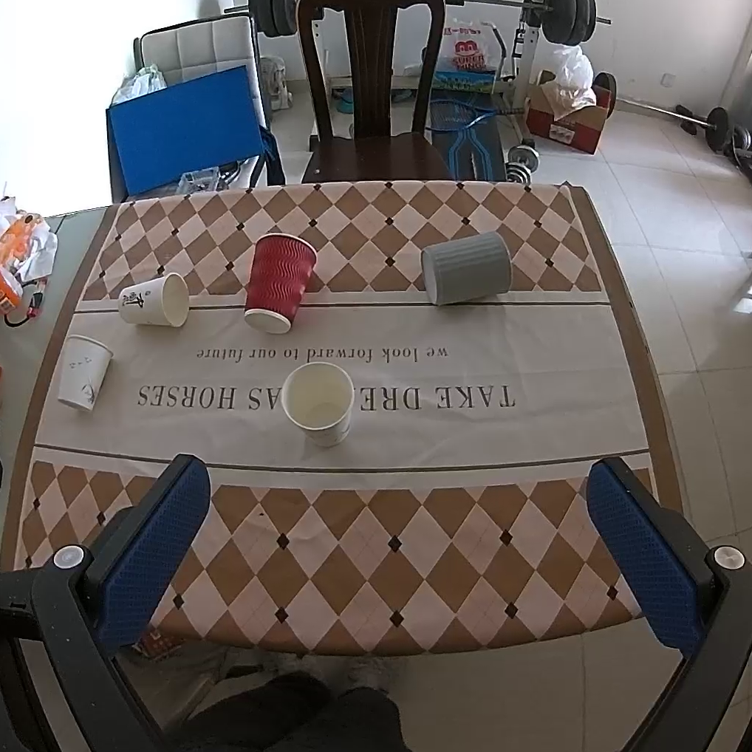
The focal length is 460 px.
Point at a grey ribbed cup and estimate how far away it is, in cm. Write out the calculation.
Position in the image: (465, 267)
Endpoints: (424, 279), (511, 260)
Size in the image = √((511 − 424)² + (279 − 260)²) = 89 px
Physical size ≈ 11.3 cm
Distance from the camera = focal length × physical size / size in the image = 460 × 11.3 / 89 = 58.4 cm
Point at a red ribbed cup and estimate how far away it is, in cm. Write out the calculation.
Position in the image: (278, 283)
Endpoints: (267, 331), (289, 235)
Size in the image = √((289 − 267)² + (331 − 235)²) = 98 px
Physical size ≈ 12.7 cm
Distance from the camera = focal length × physical size / size in the image = 460 × 12.7 / 98 = 59.6 cm
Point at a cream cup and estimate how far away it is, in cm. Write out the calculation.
Position in the image: (319, 402)
Endpoints: (281, 389), (352, 413)
Size in the image = √((352 − 281)² + (413 − 389)²) = 75 px
Physical size ≈ 7.8 cm
Distance from the camera = focal length × physical size / size in the image = 460 × 7.8 / 75 = 47.8 cm
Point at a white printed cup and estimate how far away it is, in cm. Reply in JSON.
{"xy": [156, 299], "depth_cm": 54.1}
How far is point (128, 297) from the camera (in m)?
0.55
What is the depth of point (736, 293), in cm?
156.6
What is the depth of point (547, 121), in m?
1.99
